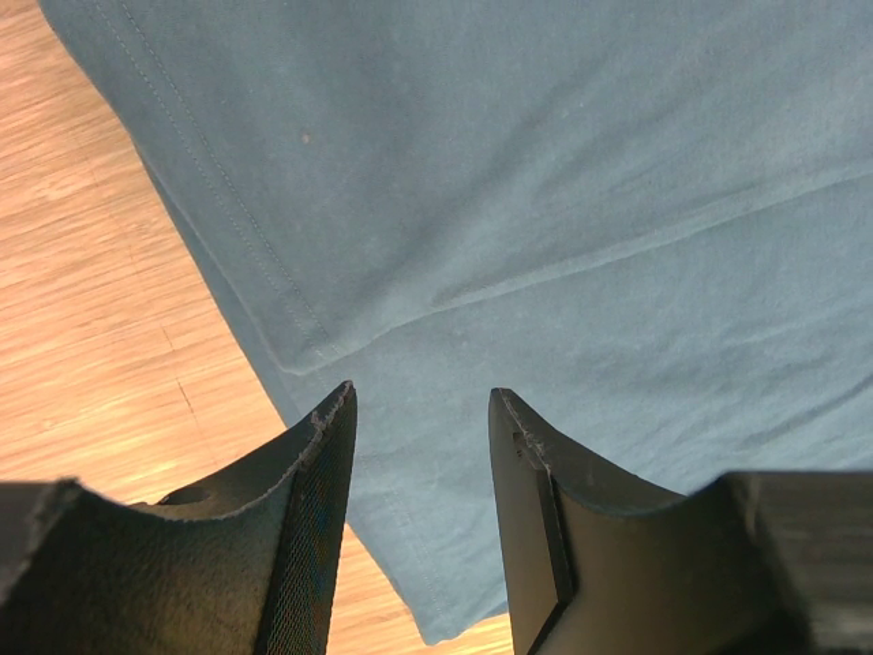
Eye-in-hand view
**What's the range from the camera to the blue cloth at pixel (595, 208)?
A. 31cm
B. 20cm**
B

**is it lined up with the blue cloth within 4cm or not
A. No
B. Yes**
A

